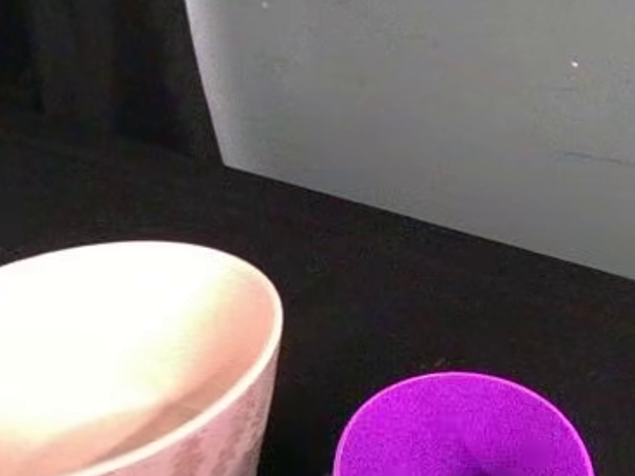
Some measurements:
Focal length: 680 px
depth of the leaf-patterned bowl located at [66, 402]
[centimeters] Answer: 28.5 centimeters from the camera.
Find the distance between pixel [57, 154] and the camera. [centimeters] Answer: Somewhere near 60.8 centimeters.
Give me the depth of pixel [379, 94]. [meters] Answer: Around 0.800 meters.
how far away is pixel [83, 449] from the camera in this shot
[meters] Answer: Somewhere near 0.276 meters.
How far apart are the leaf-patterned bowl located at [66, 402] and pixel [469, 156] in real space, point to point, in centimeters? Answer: 56.1 centimeters
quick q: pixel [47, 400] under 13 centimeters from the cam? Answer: no
